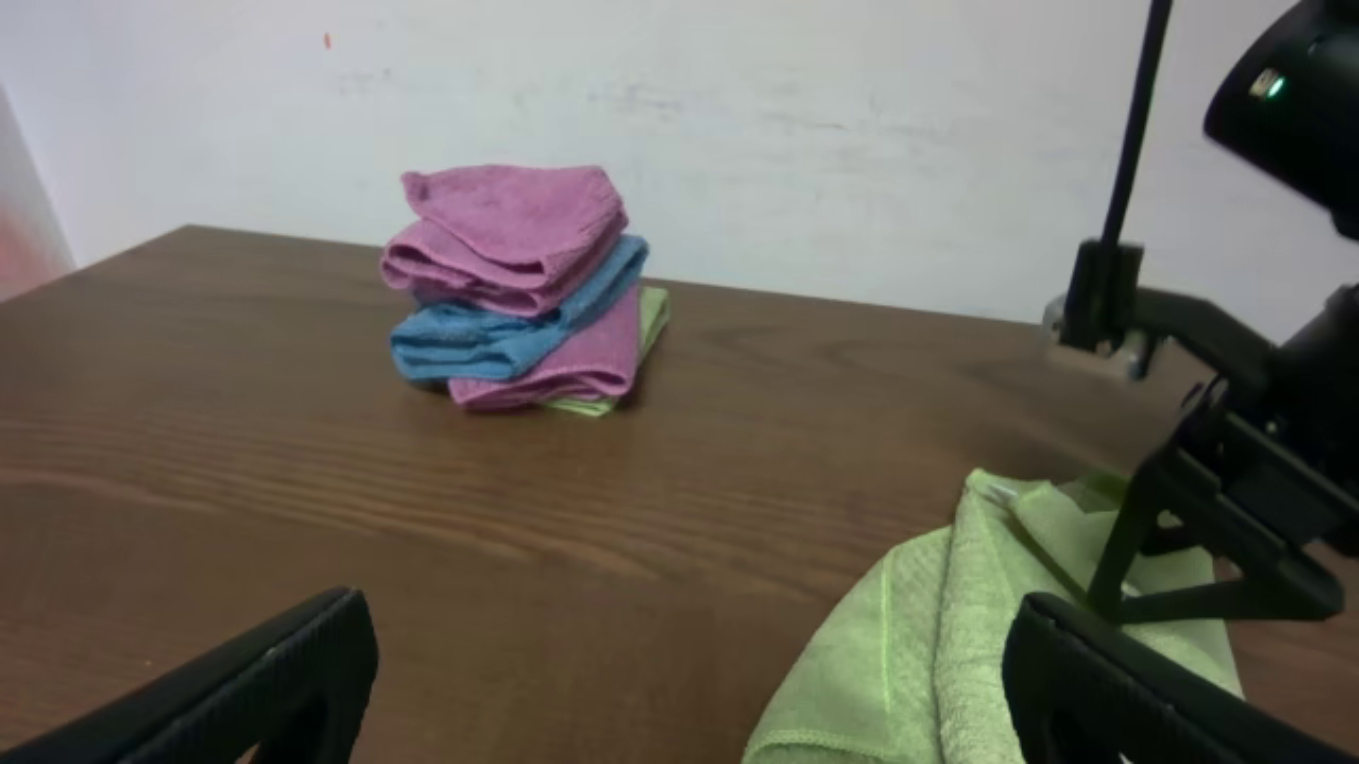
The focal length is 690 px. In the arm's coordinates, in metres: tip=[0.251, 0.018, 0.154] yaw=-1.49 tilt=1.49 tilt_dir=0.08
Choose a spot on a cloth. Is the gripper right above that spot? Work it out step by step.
Cloth: pixel (967, 639)
Going straight down, the gripper lands: below the image
Error right in the image ≈ 0.132 m
Error up in the image ≈ 0.127 m
Image right, in the arm's axes = (cos(yaw), sin(yaw)) = (cos(-1.49), sin(-1.49)) = (0.081, -0.997)
Image up, in the arm's axes = (-sin(yaw), cos(yaw)) = (0.997, 0.081)
Move = error right * image right + error up * image up = 0.132 * (0.081, -0.997) + 0.127 * (0.997, 0.081) = (0.137, -0.121) m
New position = tip + move = (0.251, 0.018) + (0.137, -0.121) = (0.388, -0.103) m
Distance to move = sqrt(0.137^2 + (-0.121)^2) = 0.183 m
Lined up (within 0.02 m)? 0.183 >= 0.02, so no
